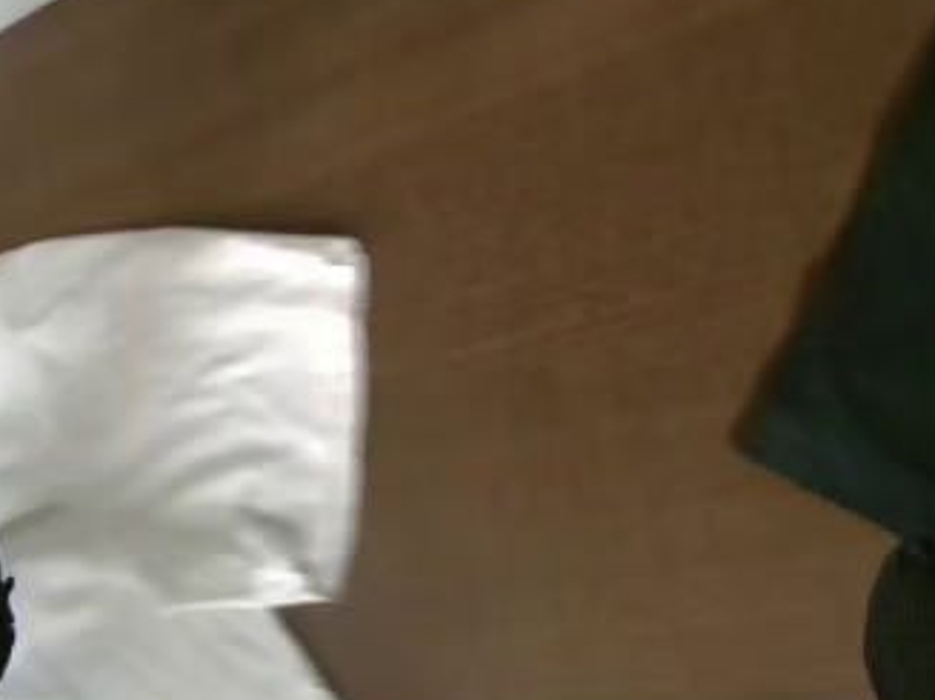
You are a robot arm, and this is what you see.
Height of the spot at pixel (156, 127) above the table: 0.0 centimetres.
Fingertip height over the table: 25.0 centimetres.
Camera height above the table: 33.7 centimetres.
